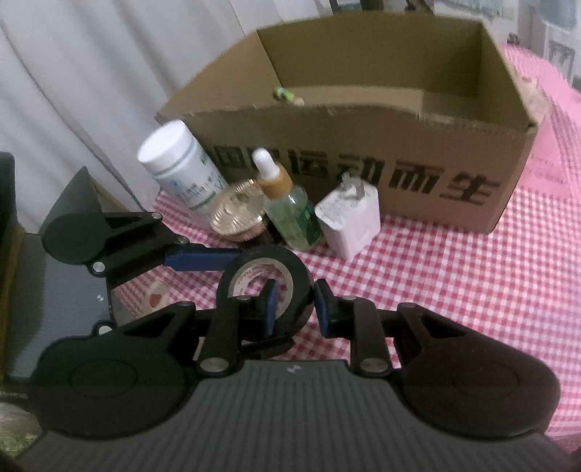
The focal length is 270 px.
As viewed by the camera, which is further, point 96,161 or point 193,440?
point 96,161

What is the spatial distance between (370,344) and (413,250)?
0.591 feet

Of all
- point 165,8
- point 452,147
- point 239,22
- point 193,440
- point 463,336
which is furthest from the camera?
point 239,22

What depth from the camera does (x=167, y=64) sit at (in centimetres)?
96.0

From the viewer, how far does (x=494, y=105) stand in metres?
0.197

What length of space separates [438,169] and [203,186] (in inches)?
7.62

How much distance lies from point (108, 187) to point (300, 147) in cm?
101.2

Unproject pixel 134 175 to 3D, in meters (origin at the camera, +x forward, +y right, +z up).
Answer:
(0.980, -0.670, 0.210)

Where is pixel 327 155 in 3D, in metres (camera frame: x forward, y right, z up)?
(0.211, 0.025, 0.055)

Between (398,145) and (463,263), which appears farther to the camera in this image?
(463,263)

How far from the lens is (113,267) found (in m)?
0.117

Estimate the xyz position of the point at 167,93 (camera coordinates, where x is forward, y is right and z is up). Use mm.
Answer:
(1024, -576, 596)

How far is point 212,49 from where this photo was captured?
1.085 m

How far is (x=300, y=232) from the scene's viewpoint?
222 millimetres

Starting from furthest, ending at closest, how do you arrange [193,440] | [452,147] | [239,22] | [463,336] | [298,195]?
[239,22]
[298,195]
[452,147]
[463,336]
[193,440]

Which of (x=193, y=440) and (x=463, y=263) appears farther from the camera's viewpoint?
(x=463, y=263)

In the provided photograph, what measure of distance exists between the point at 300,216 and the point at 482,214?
15.2 centimetres

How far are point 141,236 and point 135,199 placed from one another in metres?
1.021

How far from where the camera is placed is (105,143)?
2.745 ft

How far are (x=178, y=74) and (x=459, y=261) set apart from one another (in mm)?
1288

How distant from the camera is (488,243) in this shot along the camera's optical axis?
0.655ft

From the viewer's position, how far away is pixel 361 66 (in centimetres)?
32.5

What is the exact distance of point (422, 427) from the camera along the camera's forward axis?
0.113ft
